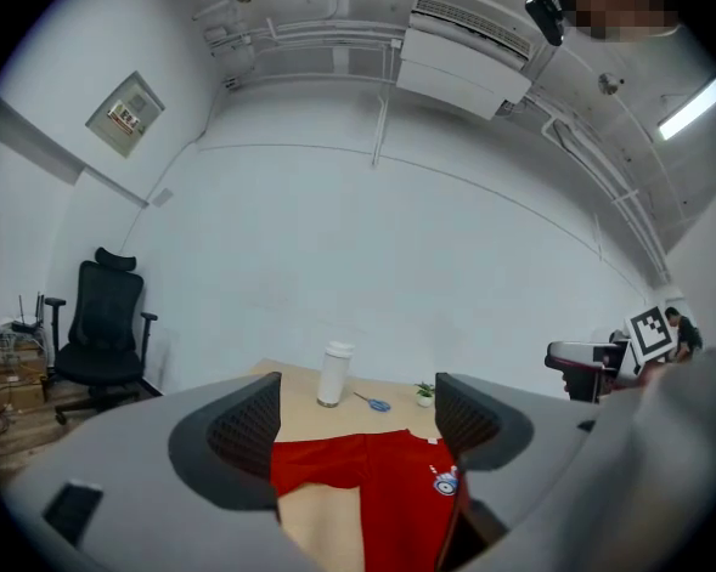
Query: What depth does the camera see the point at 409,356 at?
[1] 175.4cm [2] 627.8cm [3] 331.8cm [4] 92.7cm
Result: [4] 92.7cm
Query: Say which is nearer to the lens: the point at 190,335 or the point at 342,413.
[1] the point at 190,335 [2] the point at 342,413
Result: [2] the point at 342,413
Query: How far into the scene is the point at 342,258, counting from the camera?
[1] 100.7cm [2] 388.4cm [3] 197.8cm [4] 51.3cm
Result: [1] 100.7cm
